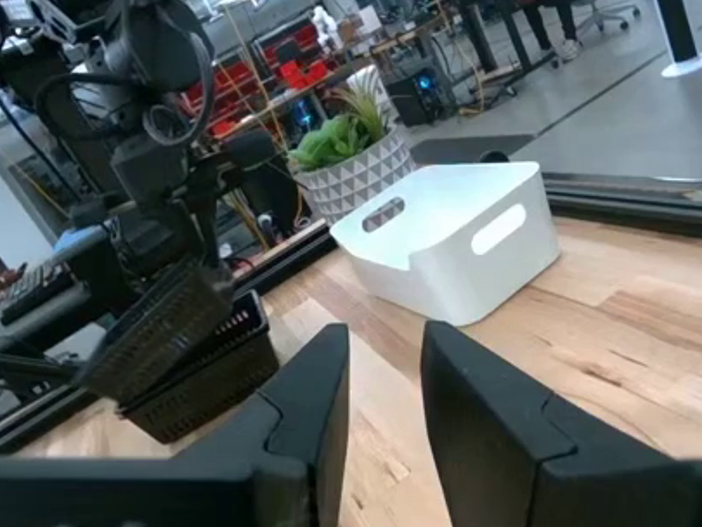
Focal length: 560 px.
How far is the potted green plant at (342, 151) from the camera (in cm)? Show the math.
Real span ~ 13.9 cm
Edges: (298, 181), (386, 123)
Span in pixels = sqrt((386 - 298)**2 + (181 - 123)**2) = 105 px
Distance from the camera = focal length * real span / span in pixels = 560 * 13.9 / 105 = 74.1 cm
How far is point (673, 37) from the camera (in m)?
3.223
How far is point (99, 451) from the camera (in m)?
0.623
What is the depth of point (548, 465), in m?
0.062
